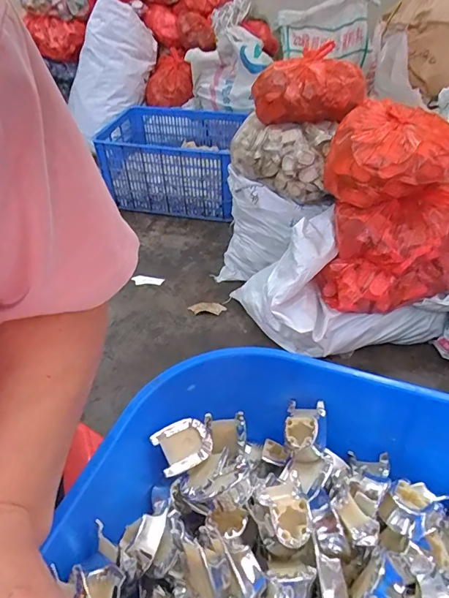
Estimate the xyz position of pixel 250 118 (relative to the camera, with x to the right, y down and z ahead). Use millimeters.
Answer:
(84, -585, 1326)

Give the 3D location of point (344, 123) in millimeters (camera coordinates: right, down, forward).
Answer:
(307, -451, 1052)

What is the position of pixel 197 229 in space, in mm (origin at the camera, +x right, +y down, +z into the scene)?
(-113, -288, 1691)

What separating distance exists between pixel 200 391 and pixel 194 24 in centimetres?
216.3

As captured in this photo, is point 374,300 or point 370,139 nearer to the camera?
point 370,139

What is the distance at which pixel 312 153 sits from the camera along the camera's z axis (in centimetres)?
111.6

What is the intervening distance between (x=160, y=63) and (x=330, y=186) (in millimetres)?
1505

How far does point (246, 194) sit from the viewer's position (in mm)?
1291

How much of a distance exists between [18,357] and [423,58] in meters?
1.90

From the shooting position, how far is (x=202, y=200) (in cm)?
168.4

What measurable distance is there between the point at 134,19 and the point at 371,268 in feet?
5.79

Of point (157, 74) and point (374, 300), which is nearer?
point (374, 300)

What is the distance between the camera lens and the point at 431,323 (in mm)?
1130

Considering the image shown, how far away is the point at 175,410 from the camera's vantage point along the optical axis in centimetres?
38.4

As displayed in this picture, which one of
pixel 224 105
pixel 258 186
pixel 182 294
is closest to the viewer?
pixel 258 186

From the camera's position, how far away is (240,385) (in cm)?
40.6

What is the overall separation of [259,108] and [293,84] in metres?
0.14

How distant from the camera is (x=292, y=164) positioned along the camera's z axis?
1.14 meters

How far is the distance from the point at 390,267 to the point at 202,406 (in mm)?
790

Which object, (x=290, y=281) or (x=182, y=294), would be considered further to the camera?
(x=182, y=294)

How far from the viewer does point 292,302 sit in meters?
1.11

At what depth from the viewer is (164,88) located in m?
2.08

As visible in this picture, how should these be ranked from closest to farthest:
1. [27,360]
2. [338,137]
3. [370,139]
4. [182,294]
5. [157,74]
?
[27,360] → [370,139] → [338,137] → [182,294] → [157,74]
